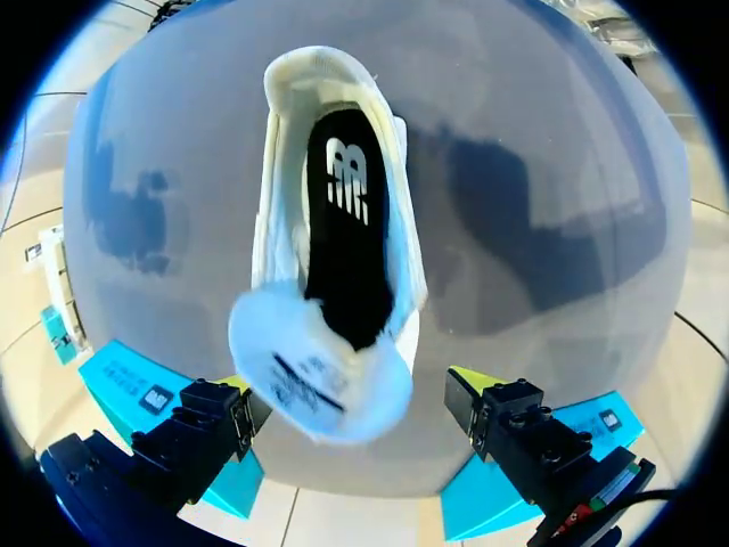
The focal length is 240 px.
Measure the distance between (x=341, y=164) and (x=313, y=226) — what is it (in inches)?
1.87

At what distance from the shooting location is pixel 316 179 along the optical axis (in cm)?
15.4

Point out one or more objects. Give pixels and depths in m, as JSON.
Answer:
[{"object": "black insole", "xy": [347, 244], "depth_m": 0.168}, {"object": "shoe", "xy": [342, 205], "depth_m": 0.160}]

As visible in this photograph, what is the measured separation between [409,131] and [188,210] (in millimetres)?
238

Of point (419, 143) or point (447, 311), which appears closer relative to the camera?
point (419, 143)

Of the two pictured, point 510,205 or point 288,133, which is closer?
point 288,133

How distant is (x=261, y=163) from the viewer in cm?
18.9

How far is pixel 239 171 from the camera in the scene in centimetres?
19.2

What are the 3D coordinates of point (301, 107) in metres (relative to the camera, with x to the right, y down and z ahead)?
(-0.032, -0.090, 0.100)

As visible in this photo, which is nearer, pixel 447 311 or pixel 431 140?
pixel 431 140

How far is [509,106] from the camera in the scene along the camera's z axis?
15.0cm

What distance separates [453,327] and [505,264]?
0.262ft

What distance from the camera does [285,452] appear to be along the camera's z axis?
334 mm

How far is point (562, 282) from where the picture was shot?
198 mm

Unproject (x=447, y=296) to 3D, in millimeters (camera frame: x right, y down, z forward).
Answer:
(79, 17, 215)

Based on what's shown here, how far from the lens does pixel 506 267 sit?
7.89 inches

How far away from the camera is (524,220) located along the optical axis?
0.605 feet

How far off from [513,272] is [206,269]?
32.0 centimetres
